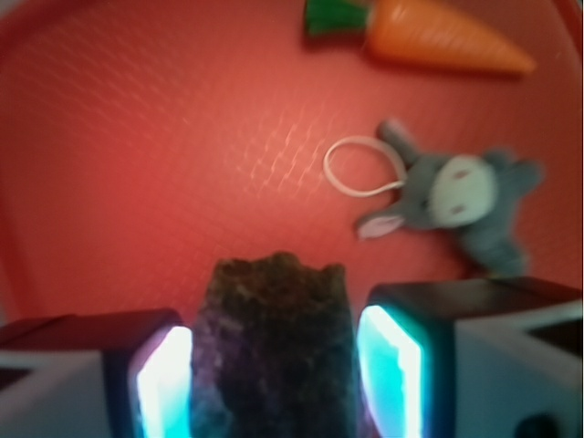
- Depth reading at the red tray at (165, 137)?
(a) 163 millimeters (b) 61 millimeters (c) 100 millimeters
- a
- depth of the surface at (318, 91)
(a) 248 millimeters (b) 102 millimeters (c) 159 millimeters (d) 386 millimeters
- c
- What's the range from the camera to the surface at (281, 203)?
(a) 164 millimeters (b) 26 millimeters (c) 89 millimeters (d) 48 millimeters
- a
